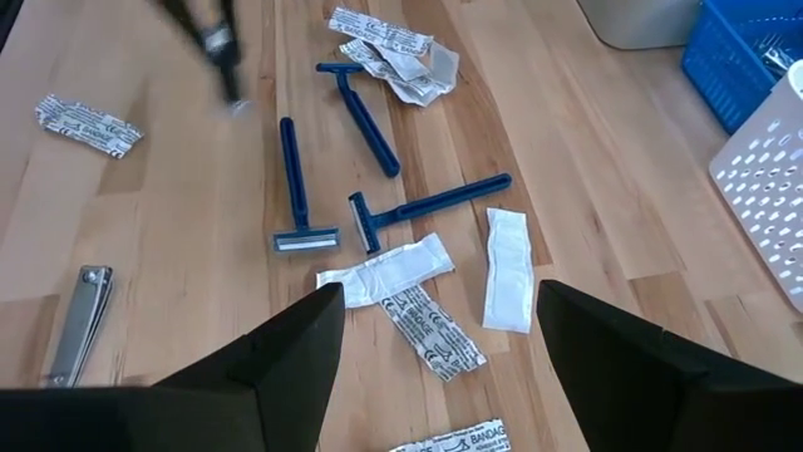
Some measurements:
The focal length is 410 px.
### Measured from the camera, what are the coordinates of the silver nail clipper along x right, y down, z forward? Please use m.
(-0.185, 0.036, 0.236)

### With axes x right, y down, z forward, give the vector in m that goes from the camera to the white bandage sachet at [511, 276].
(0.063, 0.032, 0.251)

